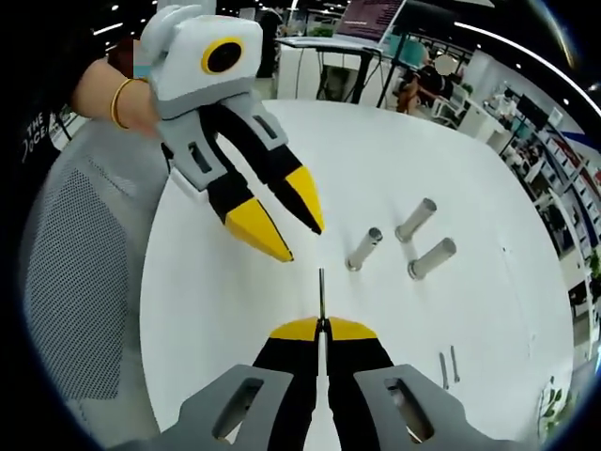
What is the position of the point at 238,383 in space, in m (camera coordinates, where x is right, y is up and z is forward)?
(-0.023, -0.048, 0.045)

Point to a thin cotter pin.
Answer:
(321, 294)

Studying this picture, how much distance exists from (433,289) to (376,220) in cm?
11.6

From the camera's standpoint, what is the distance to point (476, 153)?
0.491 m

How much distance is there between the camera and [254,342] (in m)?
0.154

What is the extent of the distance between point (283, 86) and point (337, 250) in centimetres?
206.0

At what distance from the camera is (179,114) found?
0.094m

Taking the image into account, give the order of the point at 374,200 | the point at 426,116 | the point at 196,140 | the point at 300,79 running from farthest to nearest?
the point at 426,116
the point at 300,79
the point at 374,200
the point at 196,140

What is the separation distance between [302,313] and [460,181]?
42.2cm

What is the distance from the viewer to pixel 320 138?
0.336 meters

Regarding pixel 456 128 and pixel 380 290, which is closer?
pixel 380 290

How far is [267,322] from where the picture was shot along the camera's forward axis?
16.6cm

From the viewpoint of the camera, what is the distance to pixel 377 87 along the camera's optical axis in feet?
5.087

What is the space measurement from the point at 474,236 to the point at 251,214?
1.157 feet

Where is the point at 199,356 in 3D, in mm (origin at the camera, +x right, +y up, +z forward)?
(-106, -119, 135)

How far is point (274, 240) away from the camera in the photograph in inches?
4.58

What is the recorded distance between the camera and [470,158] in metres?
0.443

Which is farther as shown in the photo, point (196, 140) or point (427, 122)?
point (427, 122)
